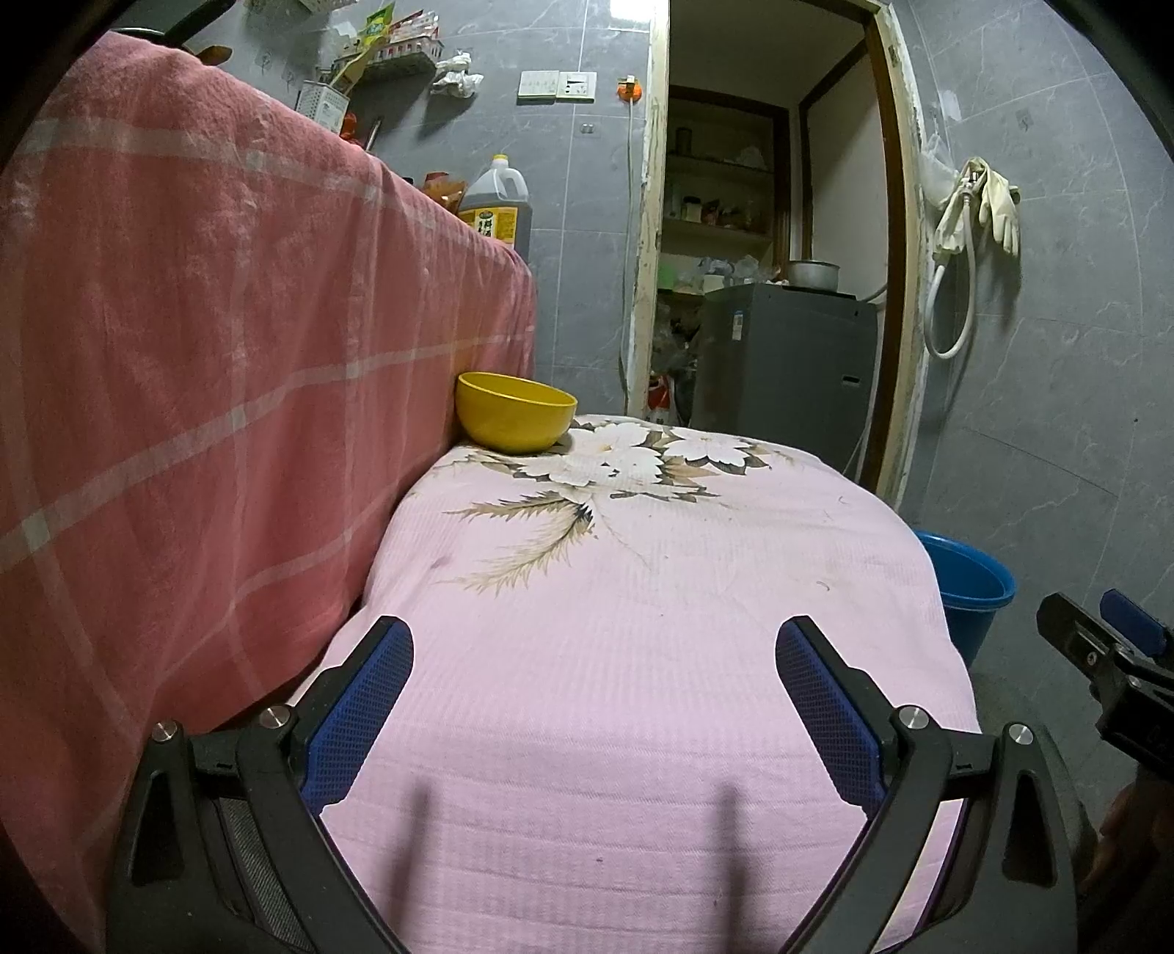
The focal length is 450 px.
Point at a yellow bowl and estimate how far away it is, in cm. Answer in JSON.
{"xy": [511, 415], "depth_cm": 44.0}
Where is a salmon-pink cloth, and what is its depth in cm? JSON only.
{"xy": [238, 319], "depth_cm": 12.5}
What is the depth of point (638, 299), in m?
0.871
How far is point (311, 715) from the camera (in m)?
0.065
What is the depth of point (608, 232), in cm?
81.9
